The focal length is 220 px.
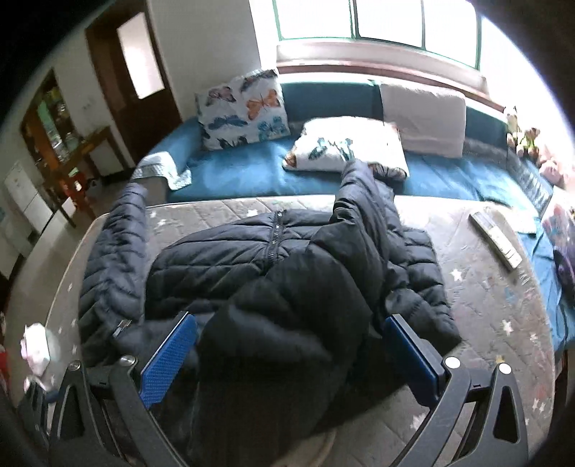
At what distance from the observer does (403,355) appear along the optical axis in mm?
81

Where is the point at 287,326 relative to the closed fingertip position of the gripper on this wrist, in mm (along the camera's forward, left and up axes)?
(51, 2, -32)

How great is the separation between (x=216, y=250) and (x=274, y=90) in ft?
4.31

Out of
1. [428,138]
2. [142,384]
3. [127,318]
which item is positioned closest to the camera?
[142,384]

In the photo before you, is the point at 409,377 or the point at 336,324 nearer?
the point at 409,377

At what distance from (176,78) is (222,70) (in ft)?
1.37

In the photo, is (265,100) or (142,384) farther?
(265,100)

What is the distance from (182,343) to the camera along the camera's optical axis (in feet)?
0.31

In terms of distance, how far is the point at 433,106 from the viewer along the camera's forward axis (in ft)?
3.15

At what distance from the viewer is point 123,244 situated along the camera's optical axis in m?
0.31

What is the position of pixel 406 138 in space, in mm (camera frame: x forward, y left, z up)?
(1120, -740, 675)

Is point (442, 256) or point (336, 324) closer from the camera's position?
point (336, 324)

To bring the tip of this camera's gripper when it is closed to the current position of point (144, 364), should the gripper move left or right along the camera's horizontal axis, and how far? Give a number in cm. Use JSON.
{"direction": "left", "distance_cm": 5.5}

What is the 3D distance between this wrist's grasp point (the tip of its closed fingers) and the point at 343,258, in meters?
0.07

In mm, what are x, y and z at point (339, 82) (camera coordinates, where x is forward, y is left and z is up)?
(1080, -322, 1031)

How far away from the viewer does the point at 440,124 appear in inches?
39.94

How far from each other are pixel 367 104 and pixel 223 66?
41.87 inches

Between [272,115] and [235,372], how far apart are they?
1421 mm

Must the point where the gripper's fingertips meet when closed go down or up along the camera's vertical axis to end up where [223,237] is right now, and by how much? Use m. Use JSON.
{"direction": "up", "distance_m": 0.047}

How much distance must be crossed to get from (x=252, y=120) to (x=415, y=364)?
4.898 feet

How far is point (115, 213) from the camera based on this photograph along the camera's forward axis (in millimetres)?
363

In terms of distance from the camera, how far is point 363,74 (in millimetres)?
1215

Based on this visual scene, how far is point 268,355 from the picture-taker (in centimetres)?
16.9

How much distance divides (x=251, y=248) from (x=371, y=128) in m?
1.16

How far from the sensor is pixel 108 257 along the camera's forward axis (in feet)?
0.89

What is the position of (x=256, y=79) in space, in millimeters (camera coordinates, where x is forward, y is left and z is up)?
(1089, 205, 1051)

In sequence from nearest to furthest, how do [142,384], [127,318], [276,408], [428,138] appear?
[142,384]
[276,408]
[127,318]
[428,138]
